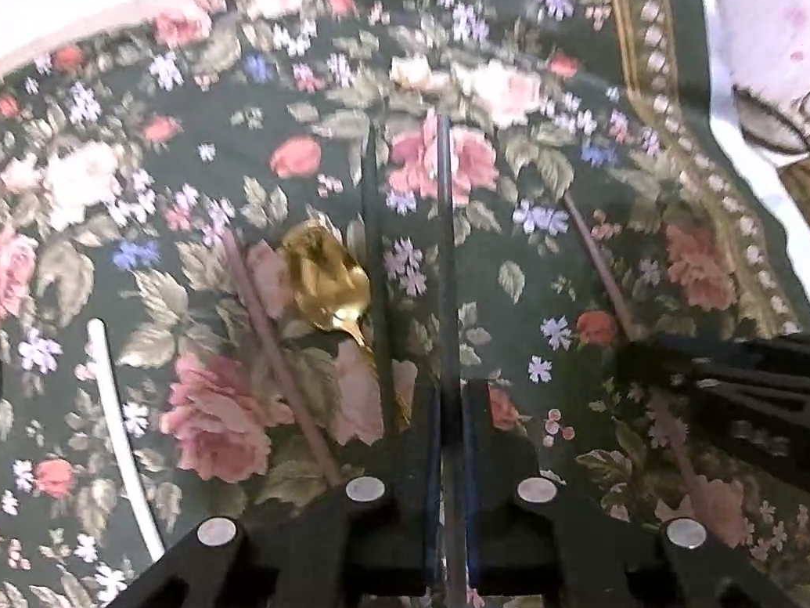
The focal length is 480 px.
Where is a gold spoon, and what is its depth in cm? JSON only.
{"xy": [327, 280], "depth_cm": 20.5}
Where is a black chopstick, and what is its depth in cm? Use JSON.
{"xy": [373, 256], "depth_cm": 21.8}
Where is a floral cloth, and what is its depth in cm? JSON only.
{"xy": [609, 178], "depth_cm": 26.7}
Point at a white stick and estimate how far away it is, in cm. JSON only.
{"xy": [120, 436], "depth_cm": 16.2}
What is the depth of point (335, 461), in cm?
17.9
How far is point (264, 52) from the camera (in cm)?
26.8
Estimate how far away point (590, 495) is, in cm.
18.5
